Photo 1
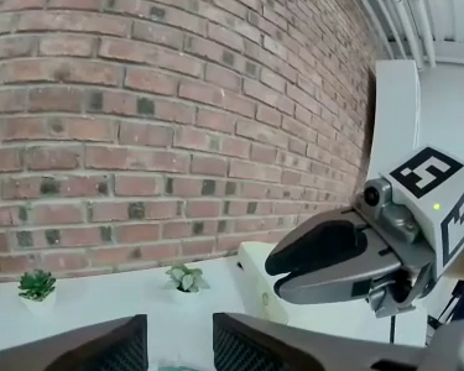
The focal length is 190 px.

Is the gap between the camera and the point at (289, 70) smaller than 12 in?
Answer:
no
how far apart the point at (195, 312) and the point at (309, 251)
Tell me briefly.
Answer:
10.9 in or so.
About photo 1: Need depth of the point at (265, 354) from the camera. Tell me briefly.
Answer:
2.2 in from the camera.
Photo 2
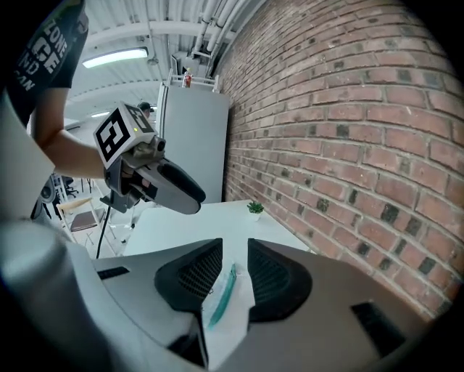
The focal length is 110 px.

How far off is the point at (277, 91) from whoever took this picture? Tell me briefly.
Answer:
It's roughly 16.3 in from the lens.
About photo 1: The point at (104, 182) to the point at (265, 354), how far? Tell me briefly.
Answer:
The distance is about 16.0 in.
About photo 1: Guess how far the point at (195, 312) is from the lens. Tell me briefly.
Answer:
12.7 in, roughly.
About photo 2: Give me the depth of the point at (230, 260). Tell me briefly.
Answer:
The camera is 11.2 in from the point at (230, 260).
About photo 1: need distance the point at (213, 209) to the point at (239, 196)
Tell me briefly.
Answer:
3.9 in
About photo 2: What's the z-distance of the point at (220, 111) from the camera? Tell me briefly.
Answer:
Estimated at 31.1 in.
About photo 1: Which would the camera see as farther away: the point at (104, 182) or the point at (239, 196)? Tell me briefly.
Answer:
The point at (239, 196) is farther.
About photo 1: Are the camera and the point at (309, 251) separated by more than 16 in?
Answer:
no
